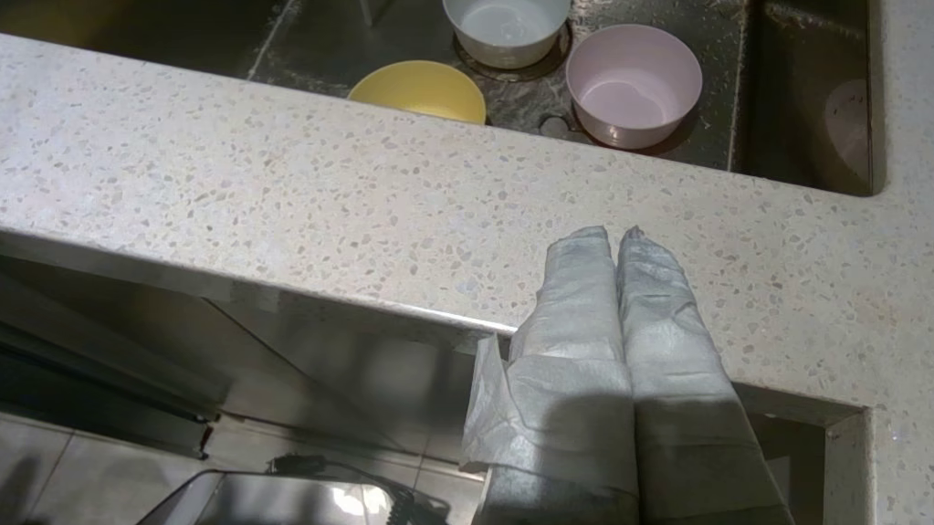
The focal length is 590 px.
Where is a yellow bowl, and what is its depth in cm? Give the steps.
Location: (424, 87)
Opposite edges: (366, 76), (483, 98)
Size in the image = sqrt((483 - 366)**2 + (98 - 76)**2) = 119 px
True size ~ 10.7 cm
Depth = focal length * true size / size in the image = 590 * 10.7 / 119 = 53.1 cm
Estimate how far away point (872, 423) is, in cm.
23.0
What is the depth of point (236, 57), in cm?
56.6
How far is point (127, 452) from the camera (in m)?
1.012
